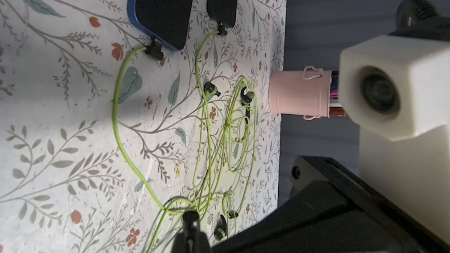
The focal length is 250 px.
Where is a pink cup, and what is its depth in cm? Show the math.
Location: (299, 90)
Edge pixels: (297, 114), (301, 71)
Size in the image = √((301 − 297)² + (114 − 71)²) = 43 px
Actual size ≈ 8.4 cm
Distance = focal length × actual size / size in the image = 250 × 8.4 / 43 = 48.8 cm
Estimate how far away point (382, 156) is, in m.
0.12
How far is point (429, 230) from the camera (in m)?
0.11
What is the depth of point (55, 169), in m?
0.14
